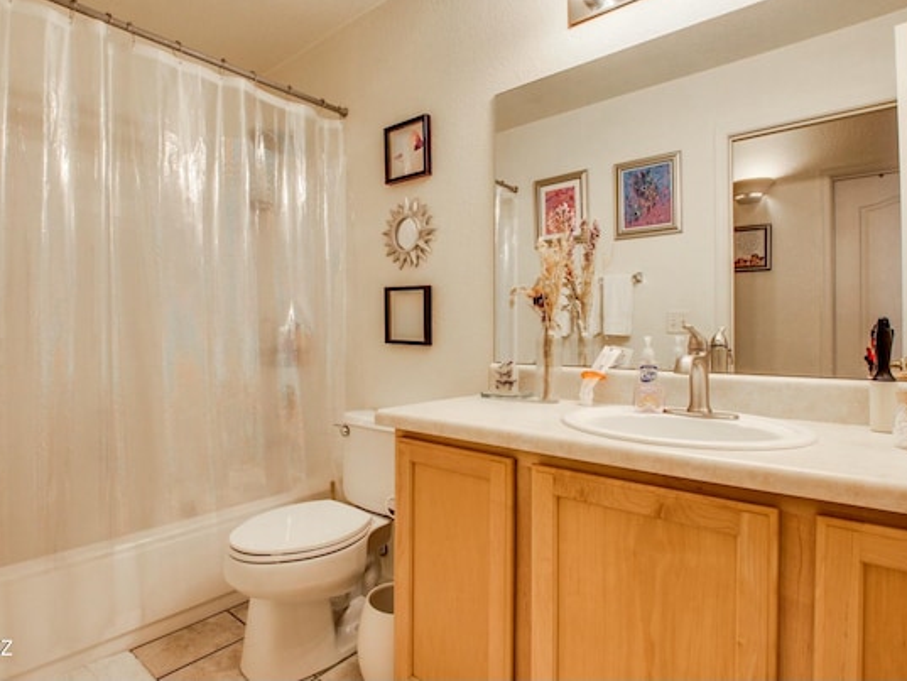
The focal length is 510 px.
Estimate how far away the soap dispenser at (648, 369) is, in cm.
135.2
